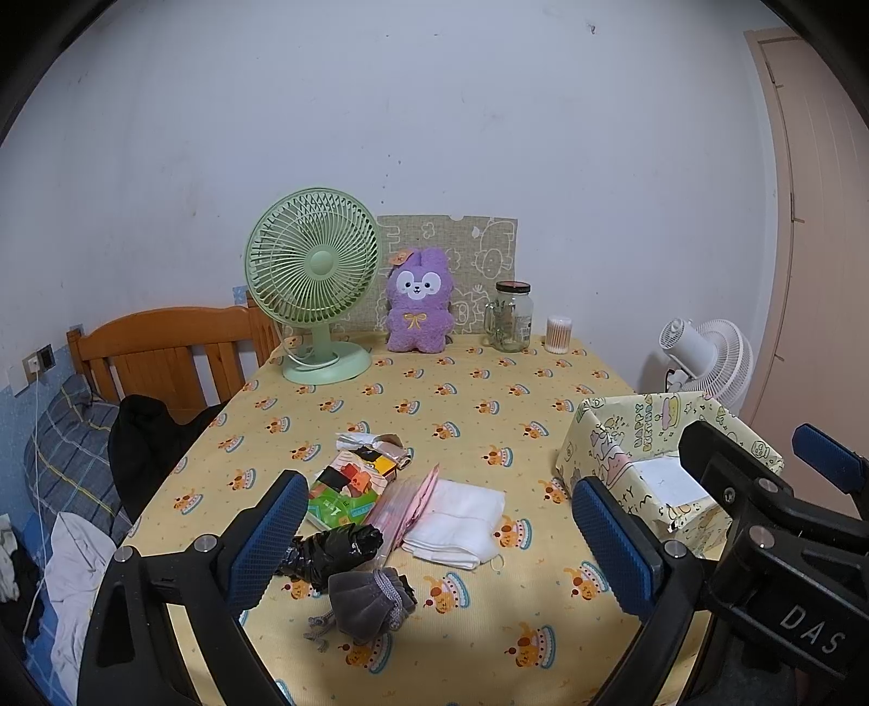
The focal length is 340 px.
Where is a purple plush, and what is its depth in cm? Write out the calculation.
Position in the image: (419, 307)
Edges: (387, 300), (450, 300)
Apparent size = 450 - 387 = 63 px
Actual size ~ 13.2 cm
Distance from the camera = focal length * actual size / apparent size = 340 * 13.2 / 63 = 71.2 cm
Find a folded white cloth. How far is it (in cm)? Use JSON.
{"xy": [457, 522], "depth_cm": 26.5}
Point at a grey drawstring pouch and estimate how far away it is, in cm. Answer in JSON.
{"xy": [370, 600], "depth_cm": 18.6}
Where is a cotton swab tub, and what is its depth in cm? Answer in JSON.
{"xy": [558, 334], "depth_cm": 68.3}
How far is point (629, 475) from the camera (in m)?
0.210
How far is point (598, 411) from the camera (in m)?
0.305
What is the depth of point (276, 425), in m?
0.436
